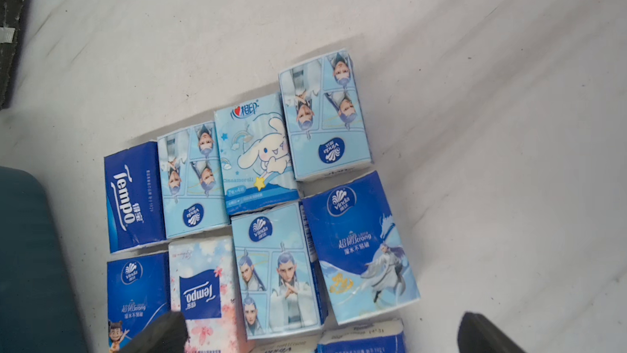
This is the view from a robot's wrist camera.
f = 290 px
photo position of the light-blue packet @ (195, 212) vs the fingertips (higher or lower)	higher
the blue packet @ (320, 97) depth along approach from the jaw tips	12.7 cm
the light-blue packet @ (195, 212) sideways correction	left 9.1 cm
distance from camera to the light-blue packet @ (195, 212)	20.4 cm
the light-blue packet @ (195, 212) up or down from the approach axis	down
